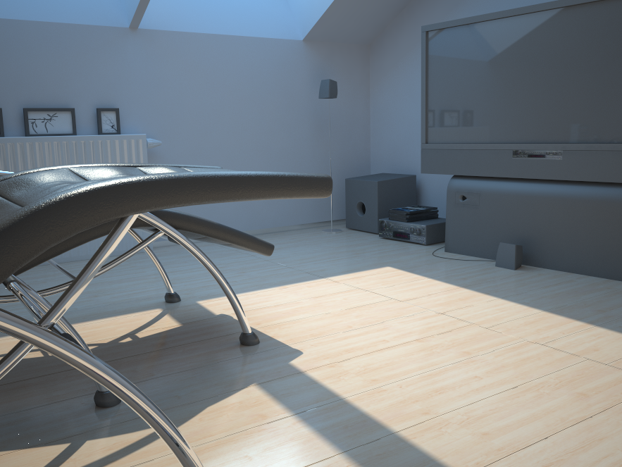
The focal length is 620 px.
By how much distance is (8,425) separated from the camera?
1.74 metres

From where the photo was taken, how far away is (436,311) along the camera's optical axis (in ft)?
8.94

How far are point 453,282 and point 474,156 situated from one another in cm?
98

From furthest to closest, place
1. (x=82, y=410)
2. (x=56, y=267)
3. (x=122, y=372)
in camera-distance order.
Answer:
(x=56, y=267)
(x=122, y=372)
(x=82, y=410)

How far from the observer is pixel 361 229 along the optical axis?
490cm

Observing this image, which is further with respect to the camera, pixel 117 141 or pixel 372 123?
pixel 372 123

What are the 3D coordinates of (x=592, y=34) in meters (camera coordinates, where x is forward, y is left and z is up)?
(3.19, -1.44, 1.02)

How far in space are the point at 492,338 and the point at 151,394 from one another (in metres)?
1.26

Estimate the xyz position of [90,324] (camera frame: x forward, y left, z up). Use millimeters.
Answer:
(2655, 937, -386)

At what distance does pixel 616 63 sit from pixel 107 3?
3.13m

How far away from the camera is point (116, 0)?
4182 millimetres

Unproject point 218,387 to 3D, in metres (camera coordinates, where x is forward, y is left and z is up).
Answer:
(1.97, 0.29, -0.48)

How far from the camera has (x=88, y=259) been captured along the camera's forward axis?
405cm

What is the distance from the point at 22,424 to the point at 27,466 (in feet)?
0.84

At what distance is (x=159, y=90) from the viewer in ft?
14.1

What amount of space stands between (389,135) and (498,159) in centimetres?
162

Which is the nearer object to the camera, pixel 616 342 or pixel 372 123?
pixel 616 342

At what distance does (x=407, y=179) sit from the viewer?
4.85 metres

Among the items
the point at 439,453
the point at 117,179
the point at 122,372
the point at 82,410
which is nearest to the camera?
the point at 117,179

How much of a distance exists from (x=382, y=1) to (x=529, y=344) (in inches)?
128

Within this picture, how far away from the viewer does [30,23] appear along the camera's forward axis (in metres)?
3.80

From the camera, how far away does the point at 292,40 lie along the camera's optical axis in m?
4.86

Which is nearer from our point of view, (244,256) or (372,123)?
(244,256)
